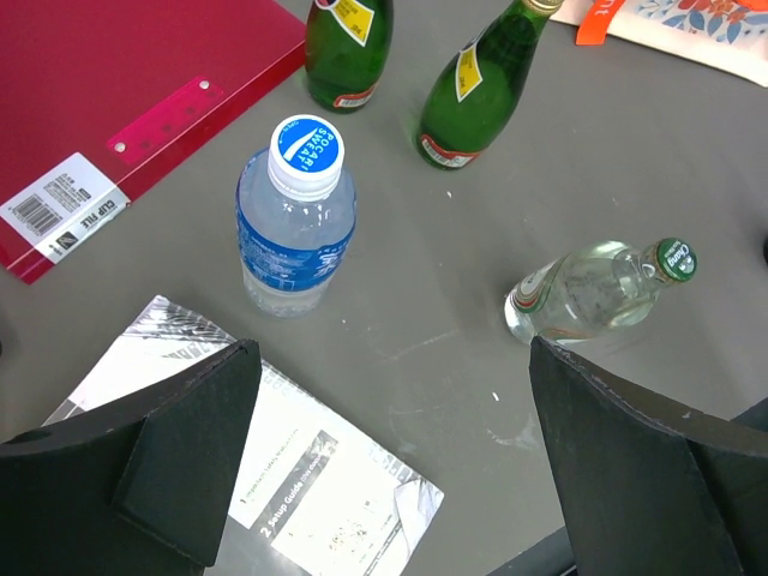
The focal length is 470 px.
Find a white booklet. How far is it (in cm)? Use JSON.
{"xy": [327, 504], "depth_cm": 33.3}
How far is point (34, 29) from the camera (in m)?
0.376
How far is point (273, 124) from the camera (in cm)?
41.3
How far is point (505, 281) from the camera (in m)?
0.426
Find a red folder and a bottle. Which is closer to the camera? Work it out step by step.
Red folder: pixel (118, 89), depth ≈ 37.6 cm
Bottle: pixel (294, 198), depth ≈ 19.8 cm
Comparison: 19.8 < 37.6
Closer: bottle
